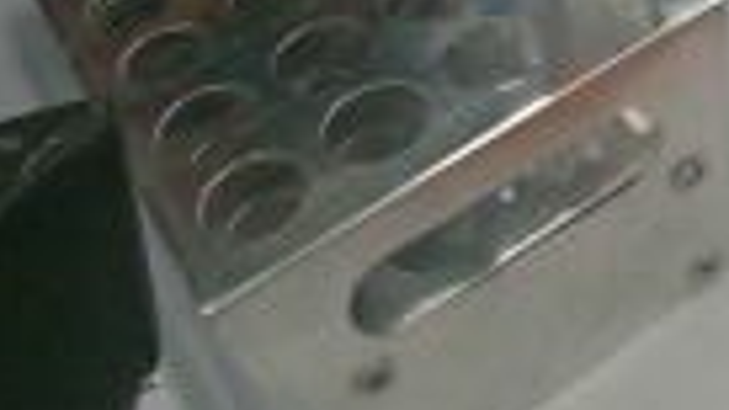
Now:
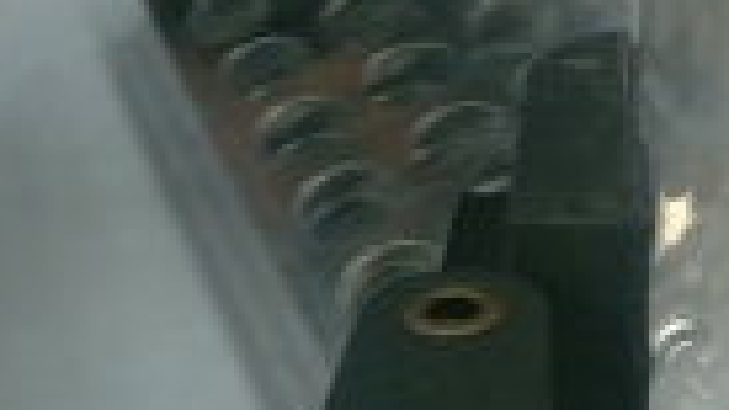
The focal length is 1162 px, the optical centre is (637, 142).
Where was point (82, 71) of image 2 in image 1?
out of view
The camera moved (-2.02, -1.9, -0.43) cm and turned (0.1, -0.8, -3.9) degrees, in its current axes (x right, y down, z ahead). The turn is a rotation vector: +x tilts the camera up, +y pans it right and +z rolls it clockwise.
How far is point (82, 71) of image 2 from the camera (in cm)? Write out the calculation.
In image 1: out of view, so can't triangulate
Depth by eye ≈ 36.4 cm
